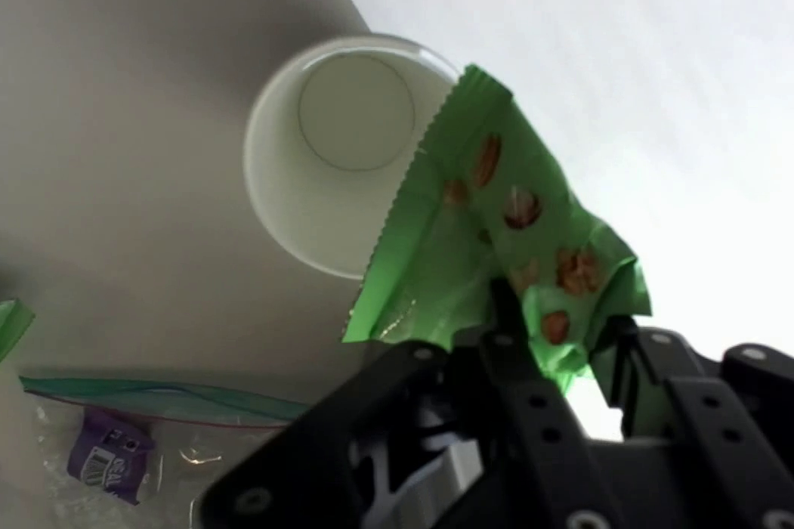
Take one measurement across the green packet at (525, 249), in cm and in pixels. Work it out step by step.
Physical size: about 7.8 cm
Endpoints: (394, 198), (650, 298)
Apparent size = sqrt((650 - 394)^2 + (298 - 198)^2) = 275 px
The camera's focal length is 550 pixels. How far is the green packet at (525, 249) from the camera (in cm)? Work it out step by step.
Depth = focal length * physical size / apparent size = 550 * 7.8 / 275 = 15.6 cm
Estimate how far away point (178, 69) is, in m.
0.281
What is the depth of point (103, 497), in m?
0.365
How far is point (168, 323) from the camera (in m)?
0.335
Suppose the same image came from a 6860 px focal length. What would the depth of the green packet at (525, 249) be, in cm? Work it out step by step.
Depth = focal length * physical size / apparent size = 6860 * 7.8 / 275 = 194.6 cm
